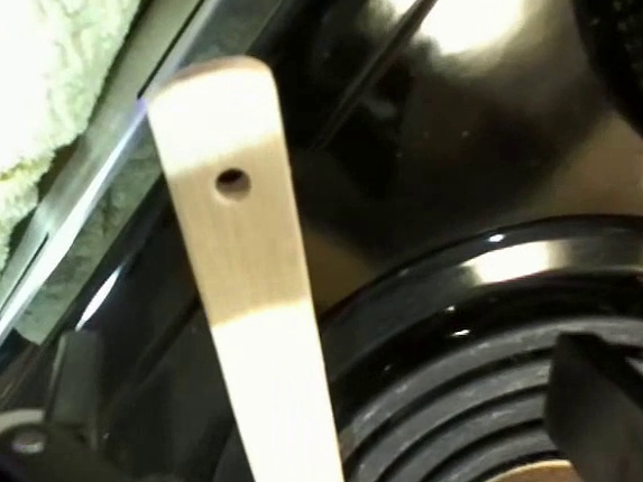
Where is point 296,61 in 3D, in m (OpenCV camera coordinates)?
(-0.006, -0.038, 0.178)

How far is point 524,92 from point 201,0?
0.088 metres

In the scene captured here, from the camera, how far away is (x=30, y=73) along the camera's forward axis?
0.227m

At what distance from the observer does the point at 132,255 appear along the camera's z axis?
0.618 ft

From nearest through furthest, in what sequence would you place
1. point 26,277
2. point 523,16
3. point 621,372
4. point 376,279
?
point 621,372
point 523,16
point 376,279
point 26,277

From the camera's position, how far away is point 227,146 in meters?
0.159

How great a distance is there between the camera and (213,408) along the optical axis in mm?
214

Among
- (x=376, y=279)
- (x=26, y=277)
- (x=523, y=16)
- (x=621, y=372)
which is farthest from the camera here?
(x=26, y=277)

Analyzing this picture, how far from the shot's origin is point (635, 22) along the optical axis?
0.648 feet

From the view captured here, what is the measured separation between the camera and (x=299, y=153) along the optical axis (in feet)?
0.615

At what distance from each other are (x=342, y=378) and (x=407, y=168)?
5.7 centimetres

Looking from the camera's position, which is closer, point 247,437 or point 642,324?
point 247,437

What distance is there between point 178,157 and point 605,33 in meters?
0.101

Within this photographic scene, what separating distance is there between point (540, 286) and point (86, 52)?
0.141m

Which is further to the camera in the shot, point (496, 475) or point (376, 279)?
point (496, 475)

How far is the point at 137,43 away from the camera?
255 mm

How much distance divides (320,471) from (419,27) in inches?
4.15

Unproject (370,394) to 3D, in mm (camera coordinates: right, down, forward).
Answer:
(12, 40, 215)

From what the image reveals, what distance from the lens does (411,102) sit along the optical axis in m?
0.192

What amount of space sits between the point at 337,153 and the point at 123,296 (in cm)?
6.0

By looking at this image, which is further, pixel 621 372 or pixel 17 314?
pixel 17 314

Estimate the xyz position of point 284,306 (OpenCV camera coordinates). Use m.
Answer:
(-0.008, 0.014, 0.178)

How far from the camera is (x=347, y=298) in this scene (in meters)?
0.211
